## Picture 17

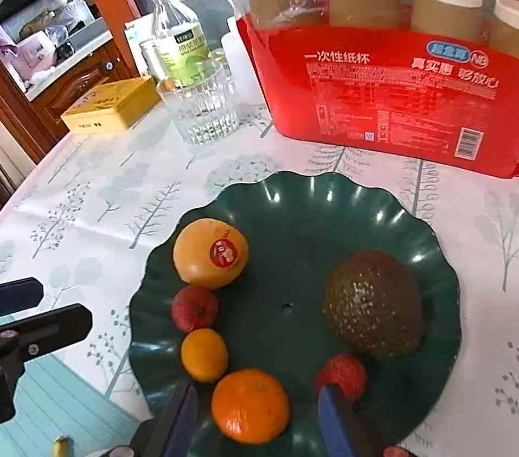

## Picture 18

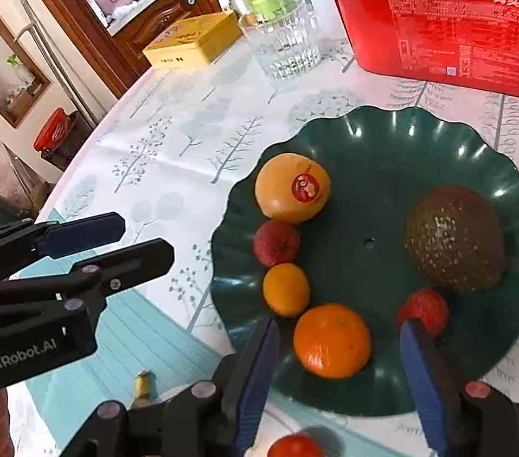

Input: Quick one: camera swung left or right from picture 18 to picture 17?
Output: Right.
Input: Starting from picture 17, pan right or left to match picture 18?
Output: Left.
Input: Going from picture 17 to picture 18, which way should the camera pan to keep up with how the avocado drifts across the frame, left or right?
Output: Right.
